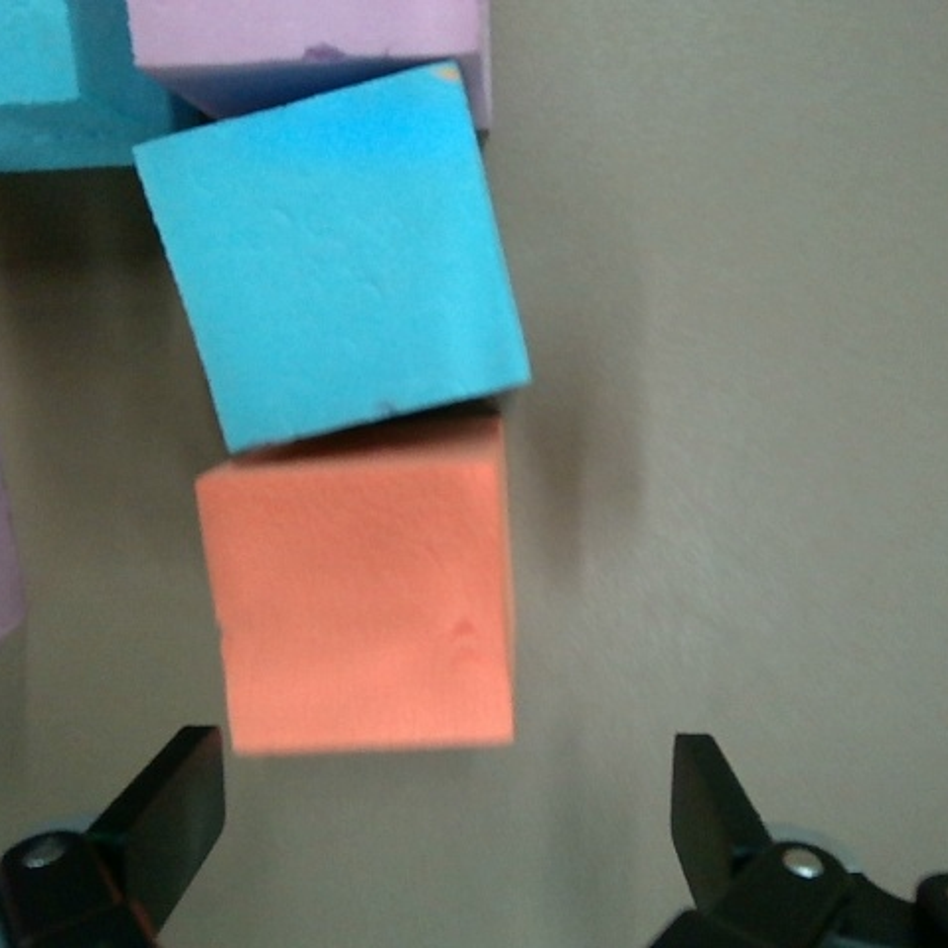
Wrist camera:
I'm teleoperating. How do I nudge the gripper in its own frame to get to the pink block at (239, 58)? Reply in plain English.

It needs 35 mm to the left, 139 mm up and 18 mm back.

State whether the orange block at (358, 544) appears left or right of the gripper. Reply in plain English.

Left, no doubt.

How far should the fingers shift up or down, in the wrist frame, to be in line with the orange block at (358, 544)? Reply in plain English.

About 53 mm up.

From where this photo was taken, how far away is the orange block at (358, 544)? Reply in plain English.

It's roughly 142 mm from the lens.

